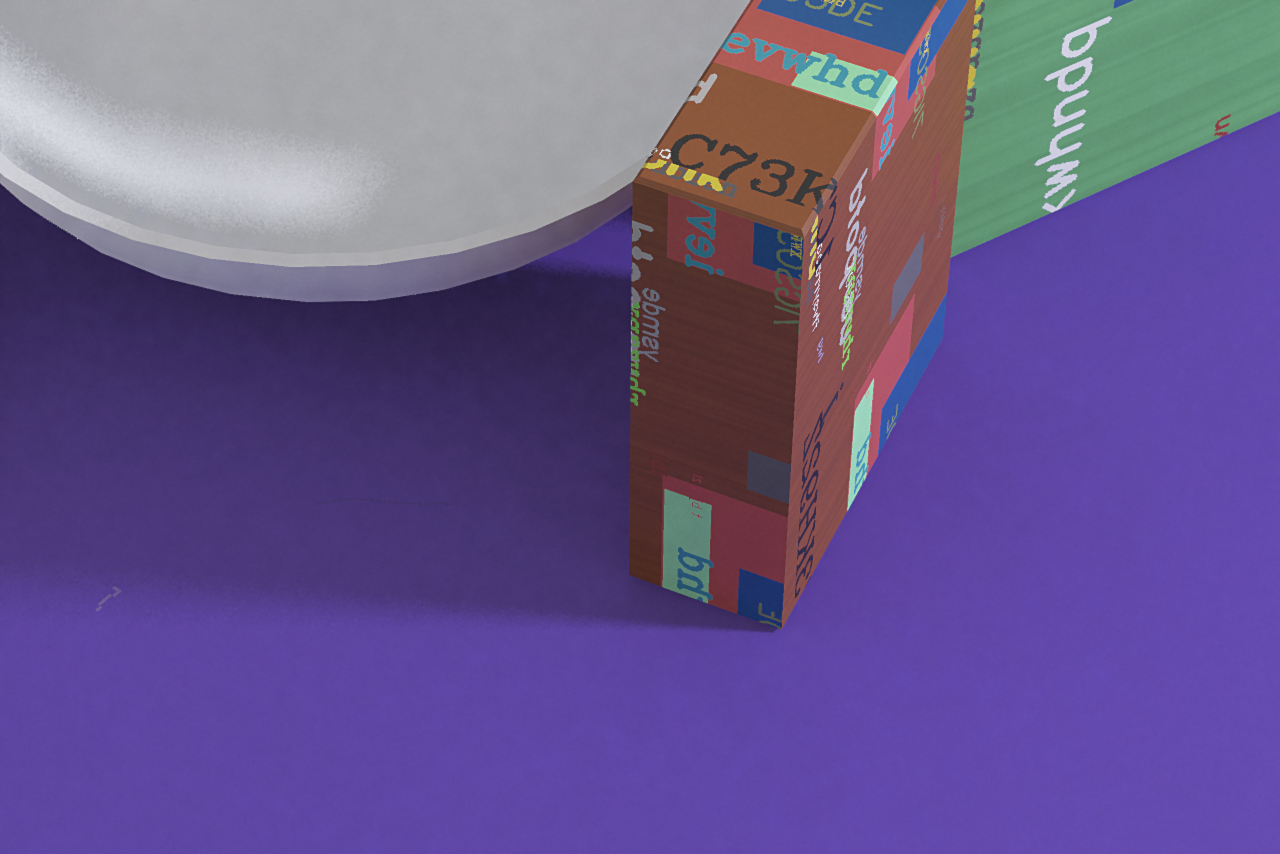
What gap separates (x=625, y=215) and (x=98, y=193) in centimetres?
9.6

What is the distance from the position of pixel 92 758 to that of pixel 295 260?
0.089 metres

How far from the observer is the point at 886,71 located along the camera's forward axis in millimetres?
592

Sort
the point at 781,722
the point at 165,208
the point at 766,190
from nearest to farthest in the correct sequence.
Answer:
the point at 766,190 → the point at 781,722 → the point at 165,208

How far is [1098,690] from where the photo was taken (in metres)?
0.632

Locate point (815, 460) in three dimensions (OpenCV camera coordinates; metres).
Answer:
(0.029, 0.005, 0.622)

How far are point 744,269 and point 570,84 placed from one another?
0.490ft

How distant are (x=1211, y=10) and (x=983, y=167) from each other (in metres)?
0.051

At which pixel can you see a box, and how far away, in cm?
(788,286), 57.8 cm

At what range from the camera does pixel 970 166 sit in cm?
68.1

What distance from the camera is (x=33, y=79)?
27.83 inches

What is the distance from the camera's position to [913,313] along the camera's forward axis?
65.5cm

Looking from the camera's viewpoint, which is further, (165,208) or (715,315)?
(165,208)

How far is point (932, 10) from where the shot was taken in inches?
23.67

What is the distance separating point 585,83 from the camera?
719 millimetres

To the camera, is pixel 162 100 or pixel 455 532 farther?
pixel 162 100

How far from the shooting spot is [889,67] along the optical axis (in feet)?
1.944

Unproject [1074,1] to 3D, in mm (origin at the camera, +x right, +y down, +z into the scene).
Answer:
(75, -74, 665)
